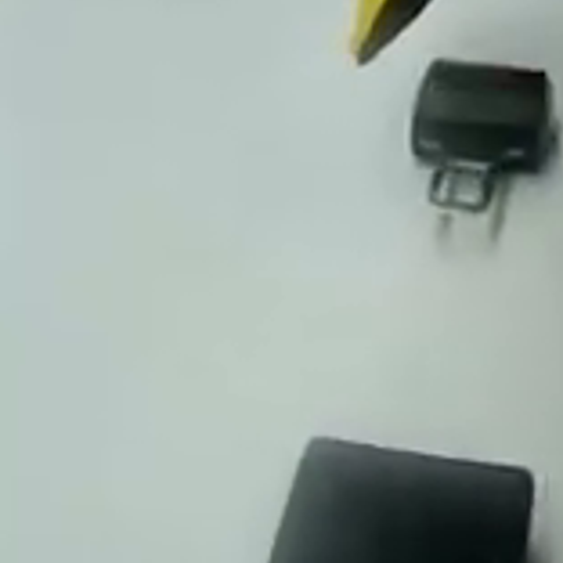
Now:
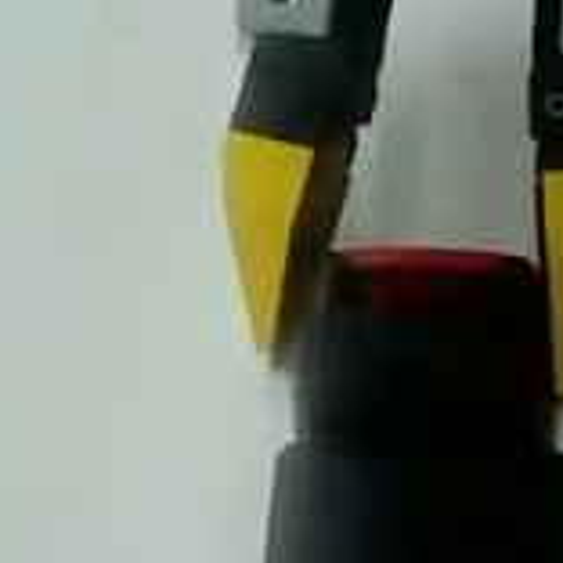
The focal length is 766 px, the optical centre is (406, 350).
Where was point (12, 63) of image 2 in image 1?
[112, 112]
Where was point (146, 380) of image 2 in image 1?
[204, 395]
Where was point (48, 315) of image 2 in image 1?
[129, 336]
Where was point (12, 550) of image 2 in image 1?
[79, 521]
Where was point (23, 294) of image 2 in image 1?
[109, 317]
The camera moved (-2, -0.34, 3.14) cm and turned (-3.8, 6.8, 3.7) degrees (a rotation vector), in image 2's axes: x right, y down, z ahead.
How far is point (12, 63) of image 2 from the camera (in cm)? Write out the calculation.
In image 1: (112, 112)
Lens distortion: too large to triangulate
Depth ≈ 26.6 cm
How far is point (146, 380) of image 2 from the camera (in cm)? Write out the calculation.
In image 1: (204, 395)
Lens distortion: too large to triangulate
Depth ≈ 16.8 cm
